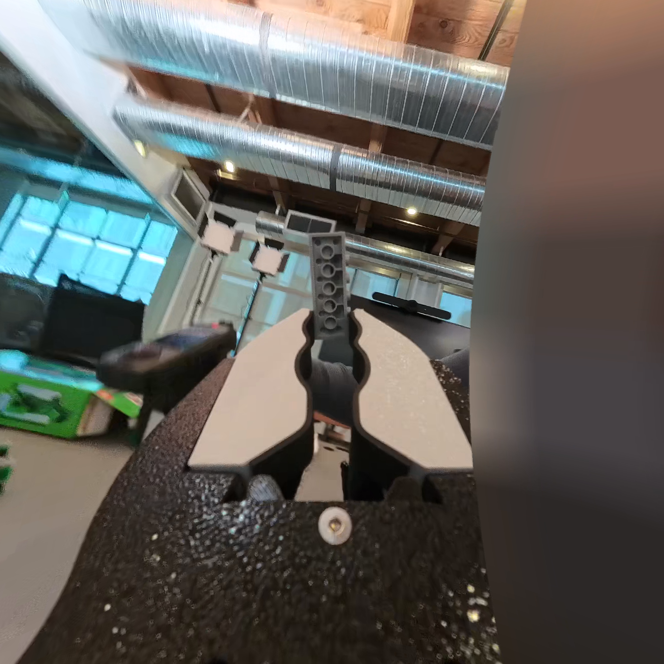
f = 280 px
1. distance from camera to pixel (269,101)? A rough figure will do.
About 9 ft.
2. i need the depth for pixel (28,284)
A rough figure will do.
About 10 ft.
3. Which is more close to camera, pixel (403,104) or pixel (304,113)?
Pixel (403,104).
